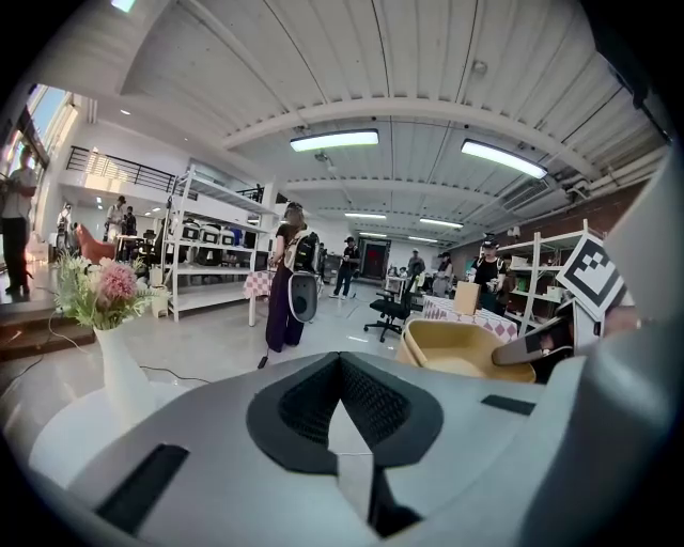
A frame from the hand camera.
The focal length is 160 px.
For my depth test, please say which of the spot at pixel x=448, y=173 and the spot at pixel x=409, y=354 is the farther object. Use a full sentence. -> Between the spot at pixel x=448, y=173 and the spot at pixel x=409, y=354, the one lying at greater depth is the spot at pixel x=448, y=173.
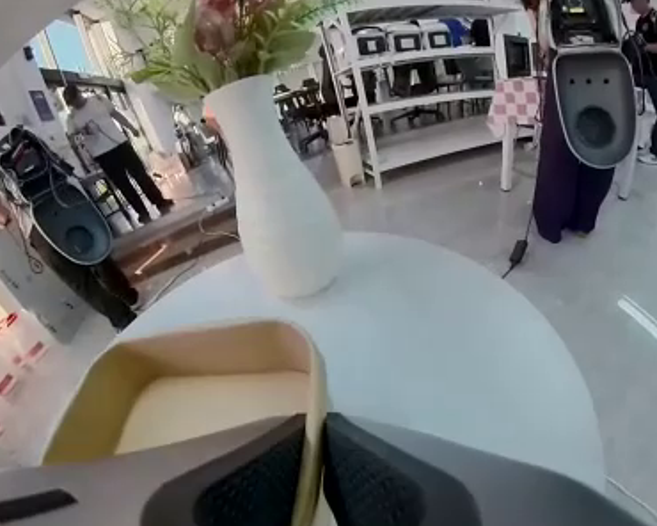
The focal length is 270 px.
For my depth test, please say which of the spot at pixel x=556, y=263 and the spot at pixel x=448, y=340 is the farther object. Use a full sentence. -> Between the spot at pixel x=556, y=263 and the spot at pixel x=448, y=340, the one lying at greater depth is the spot at pixel x=556, y=263.
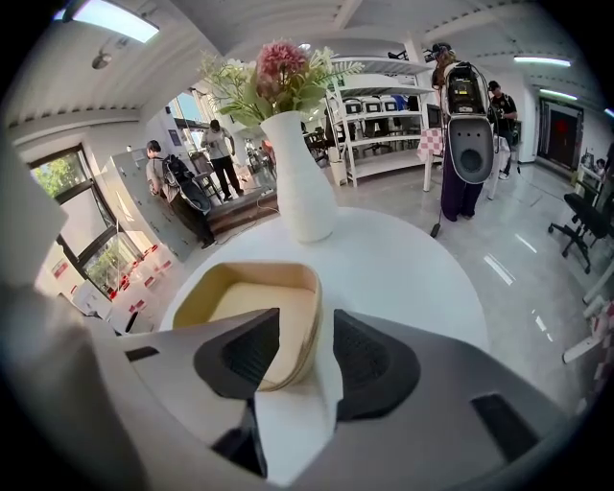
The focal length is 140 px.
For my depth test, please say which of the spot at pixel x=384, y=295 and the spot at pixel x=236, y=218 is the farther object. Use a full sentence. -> Between the spot at pixel x=384, y=295 and the spot at pixel x=236, y=218, the one lying at greater depth is the spot at pixel x=236, y=218.
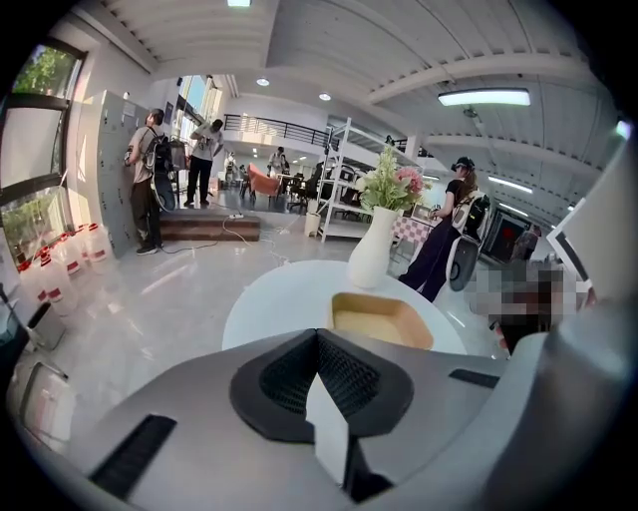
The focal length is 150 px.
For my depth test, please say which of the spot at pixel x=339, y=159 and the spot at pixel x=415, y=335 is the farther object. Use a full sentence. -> Between the spot at pixel x=339, y=159 and the spot at pixel x=415, y=335, the one lying at greater depth is the spot at pixel x=339, y=159.
